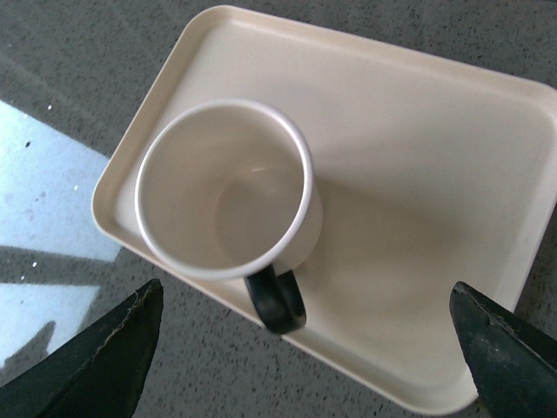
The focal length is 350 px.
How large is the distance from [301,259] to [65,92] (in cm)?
29.1

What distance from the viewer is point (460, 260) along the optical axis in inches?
8.69

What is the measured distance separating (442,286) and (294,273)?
0.10 m

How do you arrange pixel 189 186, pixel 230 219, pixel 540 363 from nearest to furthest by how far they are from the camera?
pixel 540 363 < pixel 189 186 < pixel 230 219

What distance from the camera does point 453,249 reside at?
8.79 inches

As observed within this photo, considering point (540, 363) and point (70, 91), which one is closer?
point (540, 363)

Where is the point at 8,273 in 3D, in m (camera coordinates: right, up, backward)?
(-0.234, -0.052, -0.297)

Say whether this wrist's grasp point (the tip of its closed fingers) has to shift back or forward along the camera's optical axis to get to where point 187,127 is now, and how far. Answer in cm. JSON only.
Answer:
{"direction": "forward", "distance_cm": 9.1}

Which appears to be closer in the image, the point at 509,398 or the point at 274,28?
the point at 509,398

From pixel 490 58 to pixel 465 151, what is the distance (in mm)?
78

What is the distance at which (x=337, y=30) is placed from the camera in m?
0.29

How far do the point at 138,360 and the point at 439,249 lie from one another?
0.651 ft

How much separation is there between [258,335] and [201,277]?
95 millimetres

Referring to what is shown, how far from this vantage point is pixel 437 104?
0.821 ft

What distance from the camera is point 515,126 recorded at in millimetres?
234

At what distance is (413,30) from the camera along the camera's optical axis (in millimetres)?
272

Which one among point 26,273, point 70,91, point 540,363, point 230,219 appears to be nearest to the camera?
point 540,363

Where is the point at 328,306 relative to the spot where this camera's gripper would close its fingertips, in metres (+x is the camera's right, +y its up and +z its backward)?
(0.025, -0.039, -0.131)

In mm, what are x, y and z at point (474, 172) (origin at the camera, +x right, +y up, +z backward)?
(133, 27, -233)

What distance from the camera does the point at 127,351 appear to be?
7.9 centimetres

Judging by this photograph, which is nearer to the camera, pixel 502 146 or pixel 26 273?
pixel 502 146

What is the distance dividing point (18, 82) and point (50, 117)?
6.8cm

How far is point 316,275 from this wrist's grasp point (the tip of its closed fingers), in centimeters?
14.0

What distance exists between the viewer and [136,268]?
0.891 feet

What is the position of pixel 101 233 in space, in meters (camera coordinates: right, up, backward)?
(-0.148, -0.017, -0.288)

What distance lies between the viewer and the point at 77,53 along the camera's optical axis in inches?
13.77

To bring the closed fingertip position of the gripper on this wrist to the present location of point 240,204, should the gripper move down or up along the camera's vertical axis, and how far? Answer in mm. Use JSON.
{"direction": "up", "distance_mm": 29}
